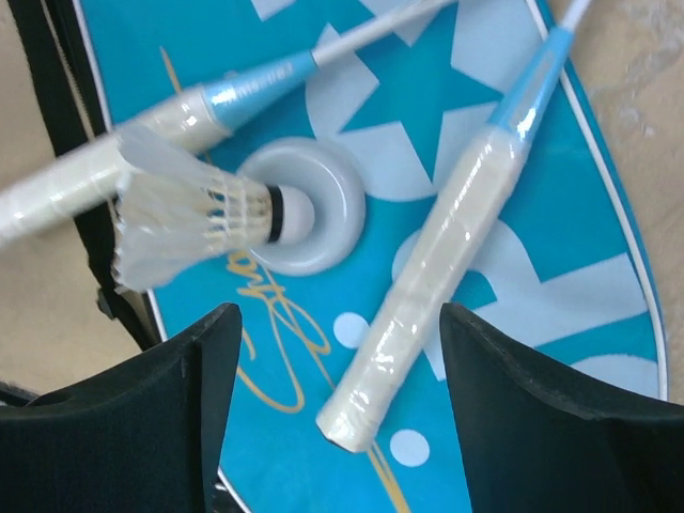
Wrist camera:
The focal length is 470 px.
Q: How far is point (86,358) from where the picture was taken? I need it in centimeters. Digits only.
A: 28.7
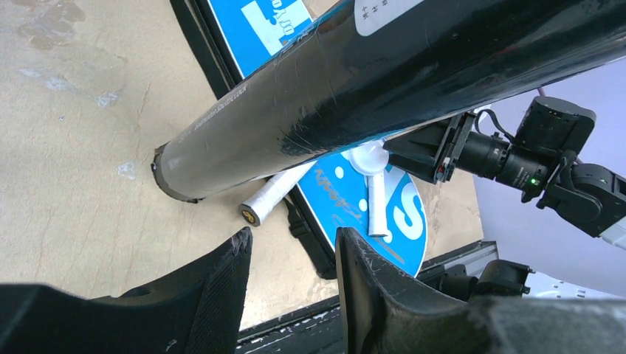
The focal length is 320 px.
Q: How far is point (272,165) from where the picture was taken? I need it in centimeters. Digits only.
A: 19.8
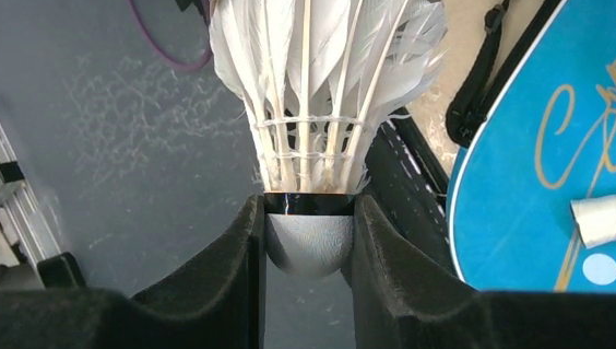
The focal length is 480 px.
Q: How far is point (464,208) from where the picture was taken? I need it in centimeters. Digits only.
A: 34.6
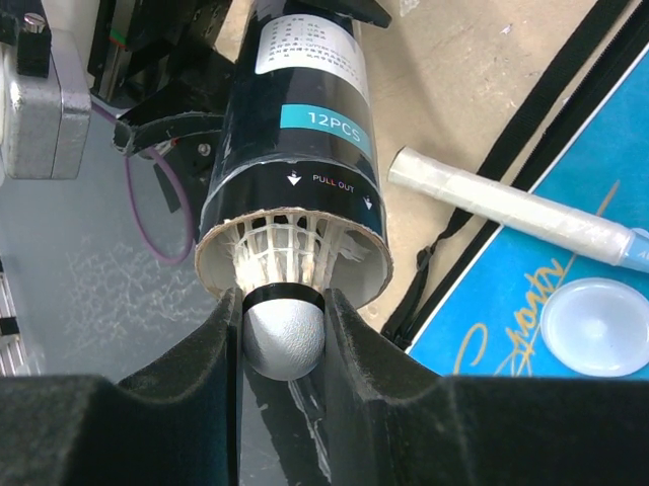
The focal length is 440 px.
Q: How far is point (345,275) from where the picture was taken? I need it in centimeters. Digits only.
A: 16.5
